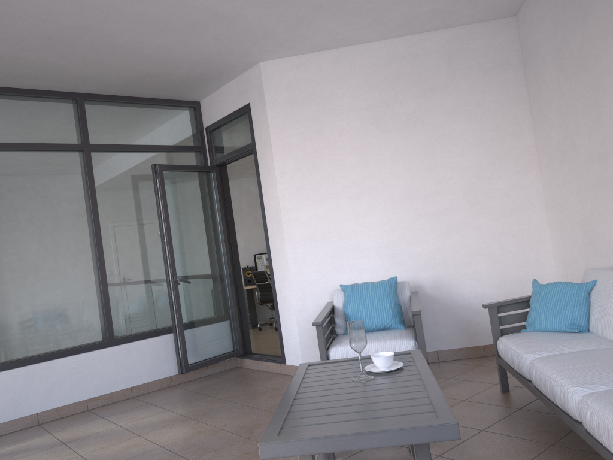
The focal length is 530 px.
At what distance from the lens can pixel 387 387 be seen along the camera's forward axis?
2413 mm

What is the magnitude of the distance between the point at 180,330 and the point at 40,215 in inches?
63.7

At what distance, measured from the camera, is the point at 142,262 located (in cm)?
522

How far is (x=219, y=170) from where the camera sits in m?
5.73

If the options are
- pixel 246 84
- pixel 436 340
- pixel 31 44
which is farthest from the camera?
pixel 246 84

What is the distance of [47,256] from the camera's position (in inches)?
185

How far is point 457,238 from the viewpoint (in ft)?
15.3

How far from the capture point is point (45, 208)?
4725mm

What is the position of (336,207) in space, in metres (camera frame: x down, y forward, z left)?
(-0.20, 4.78, -0.27)

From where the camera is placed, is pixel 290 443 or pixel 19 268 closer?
pixel 290 443

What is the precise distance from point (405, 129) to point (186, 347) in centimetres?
289

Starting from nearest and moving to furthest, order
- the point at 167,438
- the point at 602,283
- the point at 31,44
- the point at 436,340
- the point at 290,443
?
1. the point at 290,443
2. the point at 602,283
3. the point at 167,438
4. the point at 31,44
5. the point at 436,340

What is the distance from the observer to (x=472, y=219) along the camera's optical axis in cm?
464

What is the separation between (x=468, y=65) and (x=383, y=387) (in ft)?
10.9

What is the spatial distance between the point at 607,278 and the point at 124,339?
4024mm

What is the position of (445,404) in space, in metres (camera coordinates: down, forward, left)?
(0.67, 2.04, -0.53)

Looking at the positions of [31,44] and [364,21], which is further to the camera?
[364,21]

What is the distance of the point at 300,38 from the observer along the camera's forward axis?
14.6 feet

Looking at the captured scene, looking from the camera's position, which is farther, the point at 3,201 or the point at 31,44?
the point at 3,201

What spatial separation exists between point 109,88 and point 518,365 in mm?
4222

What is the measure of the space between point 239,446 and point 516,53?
390cm

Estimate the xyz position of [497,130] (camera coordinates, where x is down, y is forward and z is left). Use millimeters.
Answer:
(-865, 4637, -1671)

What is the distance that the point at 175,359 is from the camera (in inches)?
207
